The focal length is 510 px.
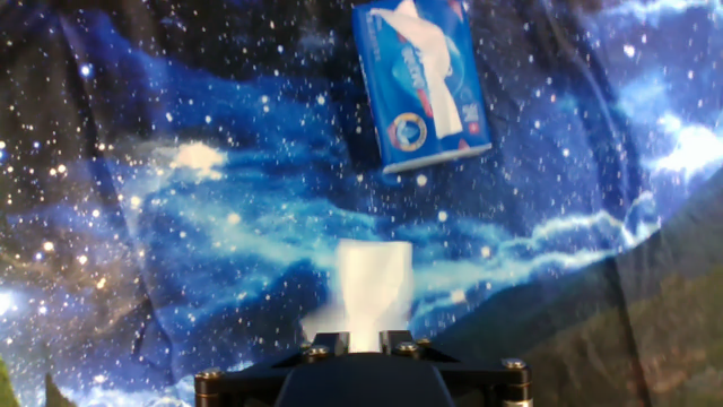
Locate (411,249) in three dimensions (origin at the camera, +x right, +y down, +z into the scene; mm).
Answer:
(43, 36, 472)

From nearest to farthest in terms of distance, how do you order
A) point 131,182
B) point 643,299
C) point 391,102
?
point 391,102 < point 131,182 < point 643,299

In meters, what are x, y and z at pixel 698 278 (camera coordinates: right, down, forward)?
(0.320, 0.065, 0.492)

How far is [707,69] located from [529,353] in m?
0.325

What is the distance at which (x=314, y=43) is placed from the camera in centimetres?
46.7

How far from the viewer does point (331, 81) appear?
1.535ft

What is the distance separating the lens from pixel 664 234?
490mm

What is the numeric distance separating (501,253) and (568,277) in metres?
0.069

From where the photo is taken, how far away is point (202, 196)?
45.8 centimetres

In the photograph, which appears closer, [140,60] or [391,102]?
[391,102]

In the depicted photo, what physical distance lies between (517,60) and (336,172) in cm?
20.1

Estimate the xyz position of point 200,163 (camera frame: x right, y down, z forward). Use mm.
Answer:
(-148, -43, 458)

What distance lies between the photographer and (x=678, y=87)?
49.3 centimetres

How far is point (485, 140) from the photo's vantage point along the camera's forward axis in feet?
1.425

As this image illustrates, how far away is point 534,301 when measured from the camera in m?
0.480

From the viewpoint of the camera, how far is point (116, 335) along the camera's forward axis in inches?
17.76

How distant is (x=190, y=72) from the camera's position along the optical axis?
458mm

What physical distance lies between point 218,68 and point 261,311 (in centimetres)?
22.2

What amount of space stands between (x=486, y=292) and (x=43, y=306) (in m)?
0.395

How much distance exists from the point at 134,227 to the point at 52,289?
0.088 meters

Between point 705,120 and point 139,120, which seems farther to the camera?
point 705,120

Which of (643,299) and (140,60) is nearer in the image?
(140,60)

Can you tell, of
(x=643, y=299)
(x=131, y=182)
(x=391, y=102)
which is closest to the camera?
(x=391, y=102)
